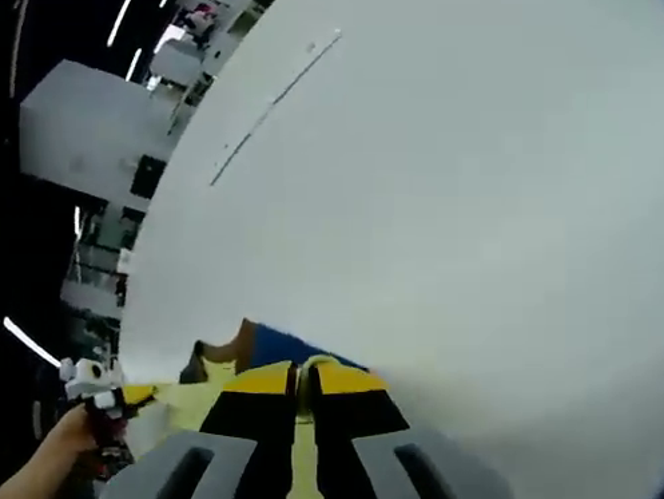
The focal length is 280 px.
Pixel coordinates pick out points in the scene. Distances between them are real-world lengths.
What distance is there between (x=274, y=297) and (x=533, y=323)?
6.87 inches

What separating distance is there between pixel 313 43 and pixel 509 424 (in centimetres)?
39.5

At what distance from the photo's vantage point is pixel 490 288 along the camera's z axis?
103mm

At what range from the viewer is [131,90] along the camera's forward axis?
7.453 feet

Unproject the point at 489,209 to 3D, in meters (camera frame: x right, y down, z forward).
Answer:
(0.070, -0.017, 0.110)

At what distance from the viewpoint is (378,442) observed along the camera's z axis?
66 millimetres

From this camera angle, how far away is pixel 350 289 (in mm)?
159

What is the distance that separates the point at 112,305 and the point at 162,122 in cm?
632.8

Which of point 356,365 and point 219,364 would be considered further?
point 219,364

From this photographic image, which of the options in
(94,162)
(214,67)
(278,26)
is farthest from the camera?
(94,162)

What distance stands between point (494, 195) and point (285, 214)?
16.3 centimetres

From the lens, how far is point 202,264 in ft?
1.154

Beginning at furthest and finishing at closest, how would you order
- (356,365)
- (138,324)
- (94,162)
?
(94,162)
(138,324)
(356,365)

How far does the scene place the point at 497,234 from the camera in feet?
0.346

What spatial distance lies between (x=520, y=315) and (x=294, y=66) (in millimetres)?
354

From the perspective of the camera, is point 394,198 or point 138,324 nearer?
point 394,198

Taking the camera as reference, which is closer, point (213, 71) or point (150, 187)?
point (213, 71)

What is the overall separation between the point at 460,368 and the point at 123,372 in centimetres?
145.7

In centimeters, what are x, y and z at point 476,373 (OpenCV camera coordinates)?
(6.0, 5.1, 9.7)

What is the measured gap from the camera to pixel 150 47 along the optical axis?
414.4 centimetres

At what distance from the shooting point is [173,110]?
2039 mm

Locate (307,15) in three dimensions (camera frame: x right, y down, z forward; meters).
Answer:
(-0.027, -0.370, 0.334)

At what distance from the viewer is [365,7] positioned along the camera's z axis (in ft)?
0.729
